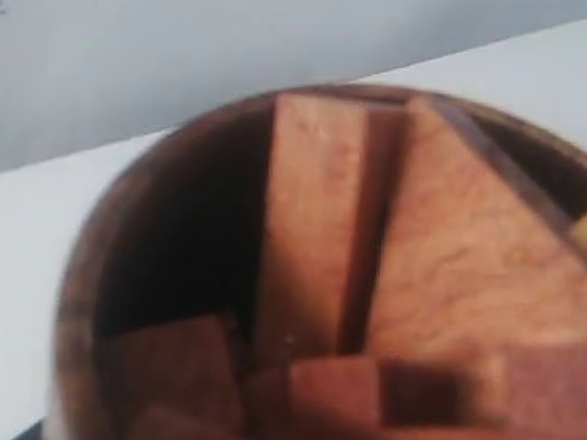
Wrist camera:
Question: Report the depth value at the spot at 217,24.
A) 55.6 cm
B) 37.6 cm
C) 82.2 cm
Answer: A

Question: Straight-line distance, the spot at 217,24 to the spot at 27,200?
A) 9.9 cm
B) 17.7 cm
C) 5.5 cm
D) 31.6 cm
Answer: B

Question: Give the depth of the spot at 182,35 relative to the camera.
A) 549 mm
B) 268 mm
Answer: A

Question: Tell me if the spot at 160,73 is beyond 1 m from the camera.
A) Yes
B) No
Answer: B

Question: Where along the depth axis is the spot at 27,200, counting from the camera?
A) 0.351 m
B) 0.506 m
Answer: B

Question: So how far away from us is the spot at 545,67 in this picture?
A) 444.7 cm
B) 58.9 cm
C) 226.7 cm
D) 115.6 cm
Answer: B

